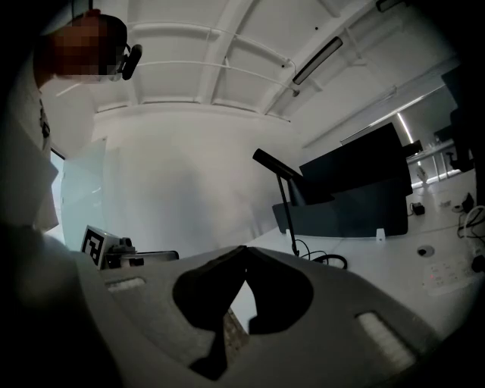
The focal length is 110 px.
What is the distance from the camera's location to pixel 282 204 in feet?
2.667

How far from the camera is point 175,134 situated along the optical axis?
171.6cm

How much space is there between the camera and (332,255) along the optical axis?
388 mm

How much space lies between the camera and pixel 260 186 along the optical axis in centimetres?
206.4

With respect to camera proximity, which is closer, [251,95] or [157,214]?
[157,214]

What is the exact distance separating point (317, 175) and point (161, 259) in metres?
0.836

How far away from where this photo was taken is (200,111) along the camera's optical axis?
205.6 centimetres

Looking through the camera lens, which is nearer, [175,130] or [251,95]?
[175,130]

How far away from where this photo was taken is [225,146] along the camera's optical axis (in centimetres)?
202.4

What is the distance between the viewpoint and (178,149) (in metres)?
1.678

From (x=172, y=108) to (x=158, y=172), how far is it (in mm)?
1438

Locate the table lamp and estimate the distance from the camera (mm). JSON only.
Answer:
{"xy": [286, 204], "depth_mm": 384}

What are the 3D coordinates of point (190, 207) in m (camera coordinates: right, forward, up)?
(-0.750, 1.513, -0.235)

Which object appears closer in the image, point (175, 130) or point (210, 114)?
point (175, 130)

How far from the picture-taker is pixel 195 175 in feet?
5.473

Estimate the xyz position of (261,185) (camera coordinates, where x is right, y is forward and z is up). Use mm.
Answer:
(340, 2082, 110)

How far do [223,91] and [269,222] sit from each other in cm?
289.5

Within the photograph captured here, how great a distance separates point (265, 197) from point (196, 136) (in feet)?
5.445
